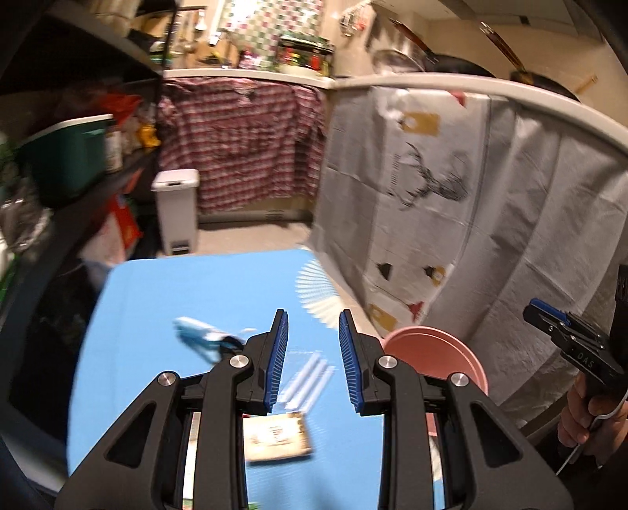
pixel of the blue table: (x=196, y=298)
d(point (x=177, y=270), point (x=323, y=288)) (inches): 11.8
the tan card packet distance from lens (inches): 7.8
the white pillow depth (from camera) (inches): not visible
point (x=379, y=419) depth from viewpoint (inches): 10.1
